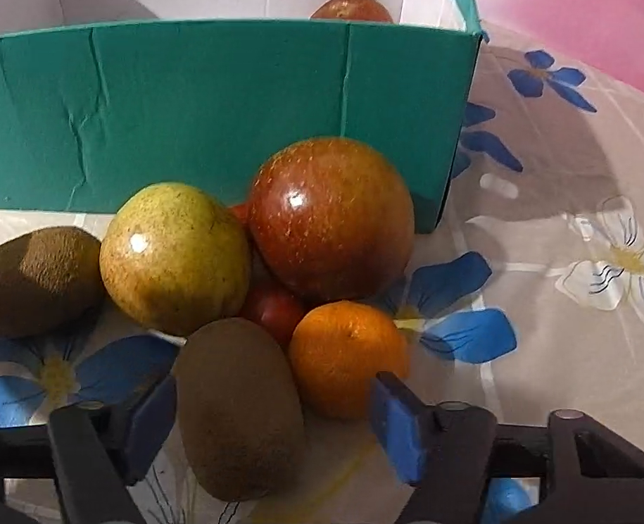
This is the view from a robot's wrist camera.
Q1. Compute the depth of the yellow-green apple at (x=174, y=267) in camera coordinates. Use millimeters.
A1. Around 183 millimeters.

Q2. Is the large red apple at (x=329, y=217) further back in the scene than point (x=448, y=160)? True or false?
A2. False.

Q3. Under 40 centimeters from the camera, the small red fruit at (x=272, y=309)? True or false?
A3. True.

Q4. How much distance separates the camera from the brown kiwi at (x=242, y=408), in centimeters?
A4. Around 16 centimeters.

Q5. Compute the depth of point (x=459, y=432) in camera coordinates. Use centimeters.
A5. Around 9 centimeters.

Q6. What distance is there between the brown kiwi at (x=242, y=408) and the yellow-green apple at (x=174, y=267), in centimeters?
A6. Around 6 centimeters.

